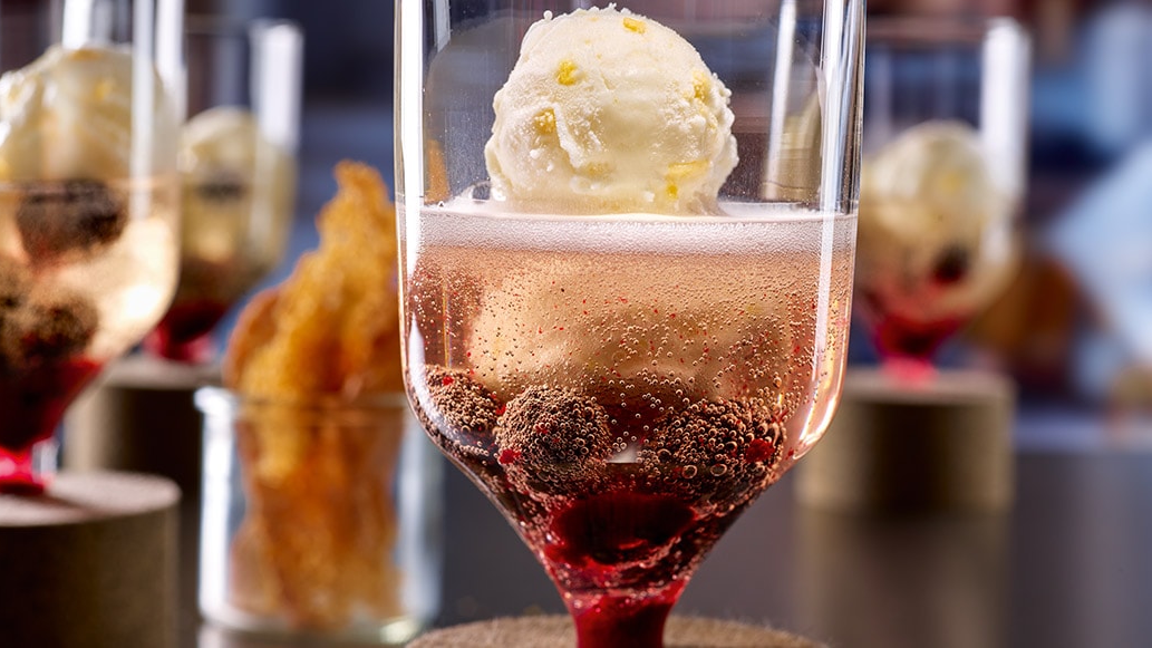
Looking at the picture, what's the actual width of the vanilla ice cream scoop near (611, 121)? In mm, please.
40 millimeters
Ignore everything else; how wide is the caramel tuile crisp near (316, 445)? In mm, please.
38 millimeters
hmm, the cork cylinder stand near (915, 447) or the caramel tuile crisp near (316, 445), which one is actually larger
the caramel tuile crisp
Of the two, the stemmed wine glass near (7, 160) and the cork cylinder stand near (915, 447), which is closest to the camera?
the stemmed wine glass
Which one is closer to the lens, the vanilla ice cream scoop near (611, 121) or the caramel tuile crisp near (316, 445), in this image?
the vanilla ice cream scoop
